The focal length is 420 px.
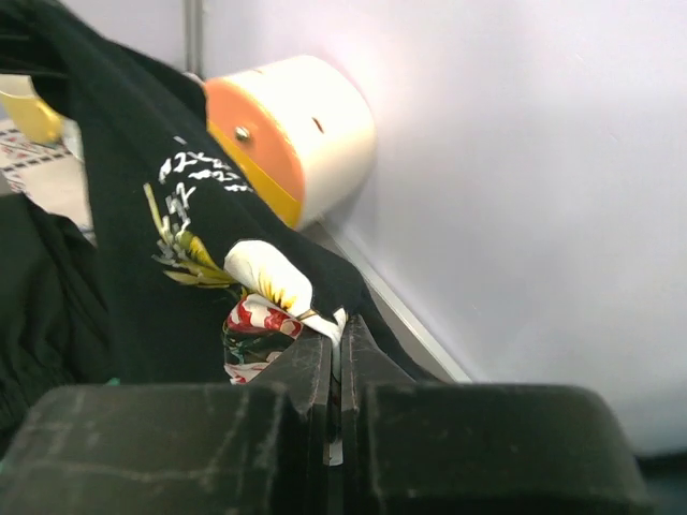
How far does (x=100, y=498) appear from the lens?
29mm

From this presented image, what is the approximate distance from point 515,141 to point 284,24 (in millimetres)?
431

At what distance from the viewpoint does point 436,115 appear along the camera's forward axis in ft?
1.814

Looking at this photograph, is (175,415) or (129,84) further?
(129,84)

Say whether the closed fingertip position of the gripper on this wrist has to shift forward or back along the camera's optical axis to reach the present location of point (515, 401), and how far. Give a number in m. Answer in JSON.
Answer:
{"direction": "back", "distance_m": 0.116}

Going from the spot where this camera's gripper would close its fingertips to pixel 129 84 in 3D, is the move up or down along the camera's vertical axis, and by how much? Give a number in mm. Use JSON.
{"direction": "up", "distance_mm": 90}

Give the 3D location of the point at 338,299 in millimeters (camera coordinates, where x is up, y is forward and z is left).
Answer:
(-12, 123, 2)

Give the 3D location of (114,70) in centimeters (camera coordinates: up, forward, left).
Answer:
(8.1, 18.0, 10.0)

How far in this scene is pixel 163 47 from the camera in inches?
33.89

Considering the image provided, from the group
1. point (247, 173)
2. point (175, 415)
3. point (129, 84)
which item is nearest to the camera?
point (175, 415)

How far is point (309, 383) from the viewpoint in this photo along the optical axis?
8.2cm

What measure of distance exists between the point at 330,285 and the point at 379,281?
622 mm

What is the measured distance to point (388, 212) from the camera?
2.291 feet

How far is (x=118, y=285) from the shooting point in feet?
0.652

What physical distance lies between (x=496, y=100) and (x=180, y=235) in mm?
444

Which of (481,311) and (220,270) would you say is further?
(481,311)

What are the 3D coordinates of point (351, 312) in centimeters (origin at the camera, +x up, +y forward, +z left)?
(-1.7, 12.8, -0.2)

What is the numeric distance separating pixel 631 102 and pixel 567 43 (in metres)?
0.085

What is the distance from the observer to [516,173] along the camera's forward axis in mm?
506

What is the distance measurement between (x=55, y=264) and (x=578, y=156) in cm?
60.0

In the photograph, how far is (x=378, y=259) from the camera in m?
0.757

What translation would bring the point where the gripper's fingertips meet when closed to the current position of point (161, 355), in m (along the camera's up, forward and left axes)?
(-0.029, 0.049, 0.084)

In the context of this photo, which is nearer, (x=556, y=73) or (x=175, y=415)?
(x=175, y=415)

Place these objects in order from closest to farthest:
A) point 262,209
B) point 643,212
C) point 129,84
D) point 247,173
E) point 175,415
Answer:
point 175,415
point 262,209
point 129,84
point 643,212
point 247,173

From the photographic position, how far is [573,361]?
55.6 cm

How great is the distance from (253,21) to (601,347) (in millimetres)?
748

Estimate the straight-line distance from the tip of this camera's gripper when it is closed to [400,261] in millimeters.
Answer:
585
